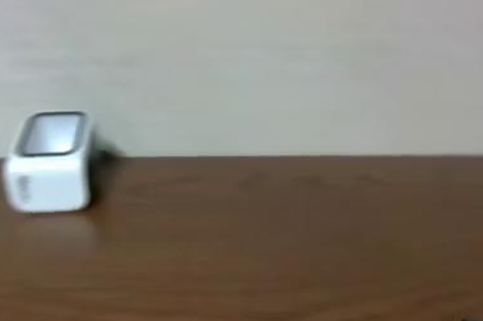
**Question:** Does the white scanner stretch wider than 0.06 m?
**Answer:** yes

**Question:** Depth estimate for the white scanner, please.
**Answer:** roughly 0.437 m

